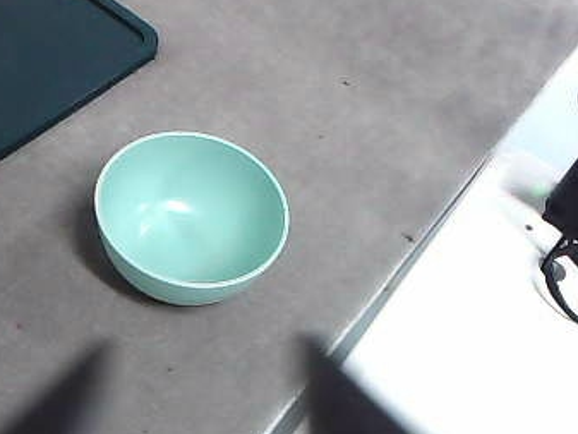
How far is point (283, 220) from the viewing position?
0.492m

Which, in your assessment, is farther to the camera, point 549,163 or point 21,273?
point 549,163

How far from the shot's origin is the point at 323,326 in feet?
1.680

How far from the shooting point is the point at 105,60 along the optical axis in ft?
1.978

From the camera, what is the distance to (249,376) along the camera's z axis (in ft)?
1.558

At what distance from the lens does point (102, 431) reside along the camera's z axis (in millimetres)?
428

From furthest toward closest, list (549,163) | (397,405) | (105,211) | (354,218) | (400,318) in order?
(549,163), (354,218), (400,318), (397,405), (105,211)

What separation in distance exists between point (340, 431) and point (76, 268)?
35.9 cm

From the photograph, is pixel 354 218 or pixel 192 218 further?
pixel 354 218

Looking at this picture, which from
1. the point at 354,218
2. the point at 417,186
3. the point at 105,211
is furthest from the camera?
the point at 417,186

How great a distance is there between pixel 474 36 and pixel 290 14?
0.184 meters

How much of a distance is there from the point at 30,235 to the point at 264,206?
0.503 ft

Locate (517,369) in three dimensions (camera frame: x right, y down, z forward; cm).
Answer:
(14.6, 9.8, 53.0)

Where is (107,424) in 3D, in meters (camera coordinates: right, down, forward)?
(-0.101, 0.115, 0.432)

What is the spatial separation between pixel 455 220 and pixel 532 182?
3.50 inches

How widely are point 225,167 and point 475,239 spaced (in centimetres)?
20.1

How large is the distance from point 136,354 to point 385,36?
1.333 ft

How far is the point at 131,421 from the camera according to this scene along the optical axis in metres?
0.437

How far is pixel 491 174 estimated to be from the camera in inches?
25.23

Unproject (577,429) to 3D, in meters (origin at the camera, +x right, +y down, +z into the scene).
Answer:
(0.176, 0.130, 0.513)

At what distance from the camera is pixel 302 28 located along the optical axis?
70.3 centimetres

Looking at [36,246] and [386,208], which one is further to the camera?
[386,208]

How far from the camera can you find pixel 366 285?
543 mm
